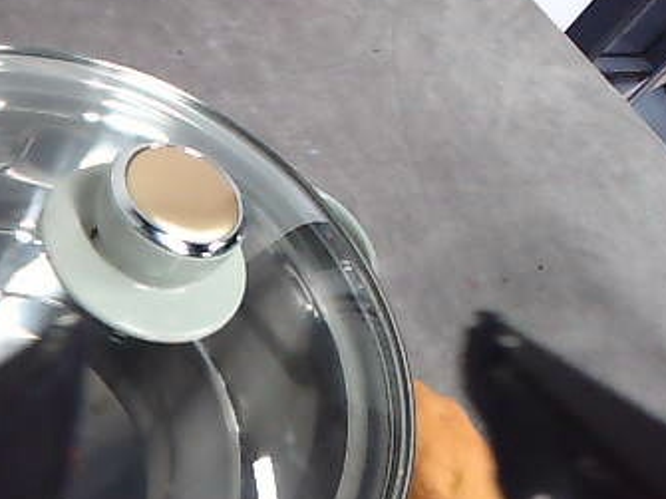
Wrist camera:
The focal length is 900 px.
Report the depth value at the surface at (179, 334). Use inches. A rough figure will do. 11 inches.
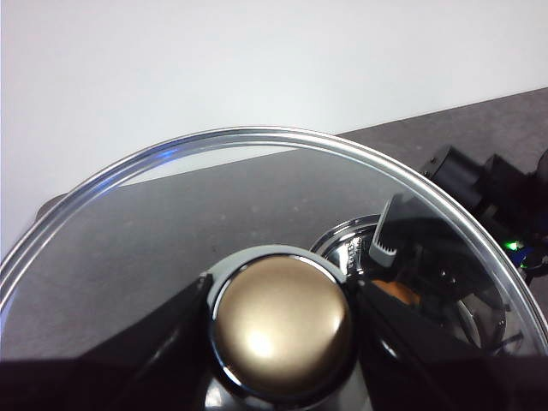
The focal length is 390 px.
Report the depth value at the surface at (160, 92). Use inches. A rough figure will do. 30 inches.
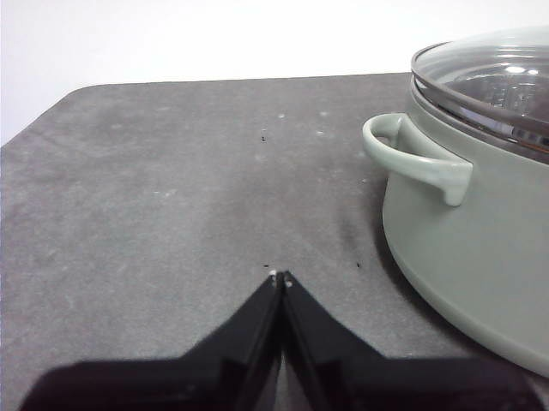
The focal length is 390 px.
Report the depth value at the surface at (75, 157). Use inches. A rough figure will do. 19 inches.
